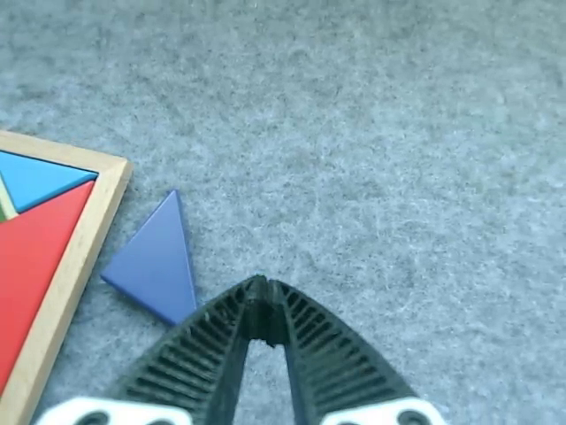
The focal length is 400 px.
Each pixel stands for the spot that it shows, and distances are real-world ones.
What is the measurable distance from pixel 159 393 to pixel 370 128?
0.160m

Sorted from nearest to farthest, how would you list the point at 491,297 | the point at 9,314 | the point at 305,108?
the point at 9,314, the point at 491,297, the point at 305,108

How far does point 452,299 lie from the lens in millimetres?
174

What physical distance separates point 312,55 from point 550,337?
177mm

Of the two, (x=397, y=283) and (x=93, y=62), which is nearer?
(x=397, y=283)

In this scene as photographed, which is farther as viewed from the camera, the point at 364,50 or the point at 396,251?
the point at 364,50

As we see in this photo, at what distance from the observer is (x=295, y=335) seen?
0.323ft

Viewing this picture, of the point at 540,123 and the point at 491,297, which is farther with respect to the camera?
the point at 540,123

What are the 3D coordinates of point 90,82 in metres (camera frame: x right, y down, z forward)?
(-0.101, -0.065, 0.199)

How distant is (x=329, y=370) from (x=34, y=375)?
11.8cm

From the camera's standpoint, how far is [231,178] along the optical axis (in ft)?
0.611

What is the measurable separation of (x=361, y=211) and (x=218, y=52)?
0.113 metres

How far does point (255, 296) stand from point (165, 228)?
0.228ft

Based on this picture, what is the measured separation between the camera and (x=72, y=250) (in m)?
0.160

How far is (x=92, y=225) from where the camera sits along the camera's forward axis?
164 millimetres

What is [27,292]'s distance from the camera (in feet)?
0.499

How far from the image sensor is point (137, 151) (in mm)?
187

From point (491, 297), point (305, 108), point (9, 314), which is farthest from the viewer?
point (305, 108)

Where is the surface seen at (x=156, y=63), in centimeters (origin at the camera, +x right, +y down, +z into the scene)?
(-7.1, -7.7, 20.7)

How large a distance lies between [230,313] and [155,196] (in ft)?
0.304

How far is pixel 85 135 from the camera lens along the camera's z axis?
0.617ft

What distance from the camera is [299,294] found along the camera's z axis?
0.376 ft

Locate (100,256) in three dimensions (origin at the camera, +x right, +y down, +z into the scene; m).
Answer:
(-0.082, 0.018, 0.169)
